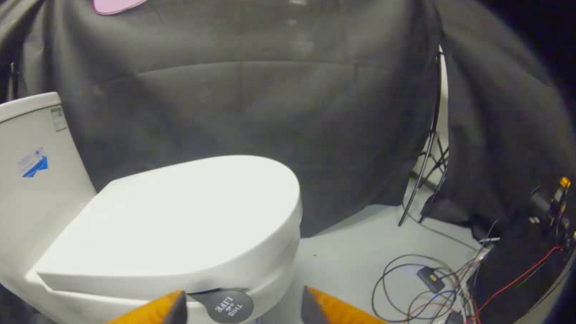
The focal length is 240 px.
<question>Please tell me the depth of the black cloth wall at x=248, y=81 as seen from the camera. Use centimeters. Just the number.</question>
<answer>69.4</answer>
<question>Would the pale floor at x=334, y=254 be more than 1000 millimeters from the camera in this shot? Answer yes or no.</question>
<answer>No</answer>
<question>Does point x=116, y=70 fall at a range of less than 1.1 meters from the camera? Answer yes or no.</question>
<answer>Yes</answer>
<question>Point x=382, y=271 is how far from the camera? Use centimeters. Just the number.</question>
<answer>68.3</answer>
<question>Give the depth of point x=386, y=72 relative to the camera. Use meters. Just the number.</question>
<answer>0.708</answer>
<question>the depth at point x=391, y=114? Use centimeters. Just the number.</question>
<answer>78.8</answer>
